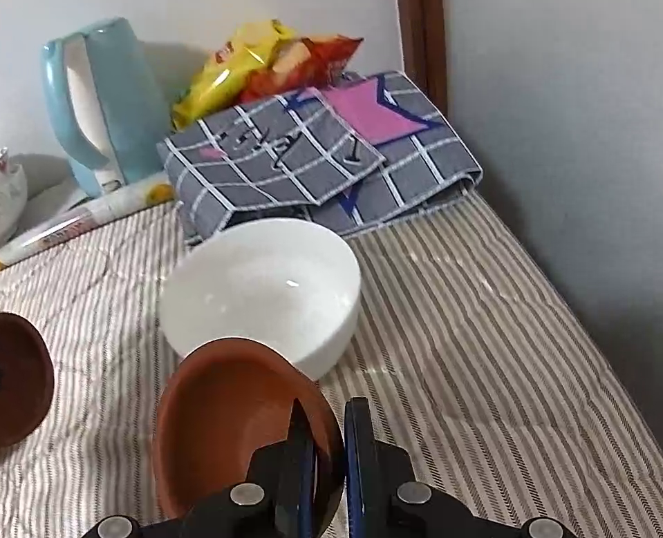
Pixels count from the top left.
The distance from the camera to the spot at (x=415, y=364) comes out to 26.2 cm.
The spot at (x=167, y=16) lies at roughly 47.4 cm from the camera.
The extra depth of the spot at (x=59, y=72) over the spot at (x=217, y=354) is 20.3 cm.
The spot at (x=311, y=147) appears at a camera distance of 38.7 cm.
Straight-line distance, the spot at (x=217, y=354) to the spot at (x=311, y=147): 30.5 cm.
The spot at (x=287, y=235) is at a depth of 28.6 cm.
